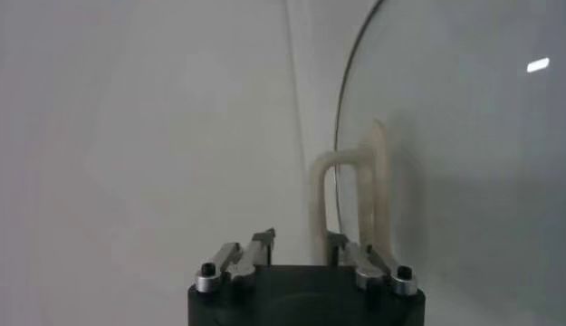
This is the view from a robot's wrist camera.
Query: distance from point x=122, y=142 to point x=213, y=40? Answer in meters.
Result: The vector from point x=122, y=142 to point x=213, y=40 has a length of 0.23 m.
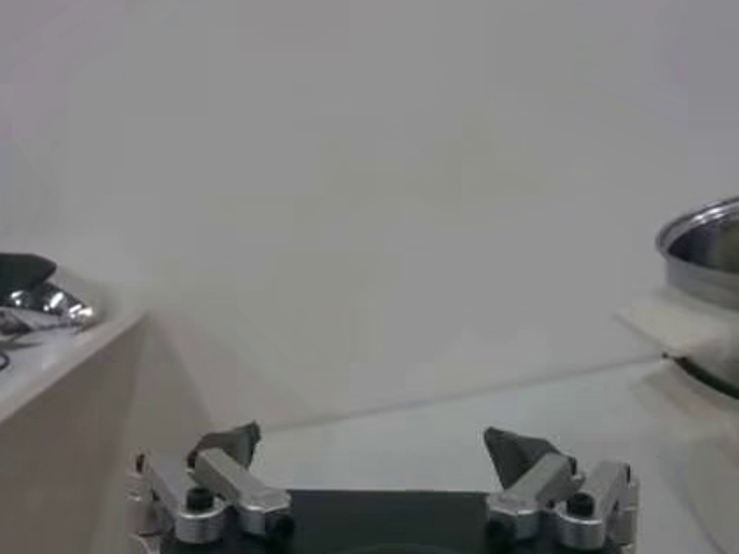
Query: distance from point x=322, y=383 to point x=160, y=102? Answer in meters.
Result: The vector from point x=322, y=383 to point x=160, y=102 has a length of 0.39 m.
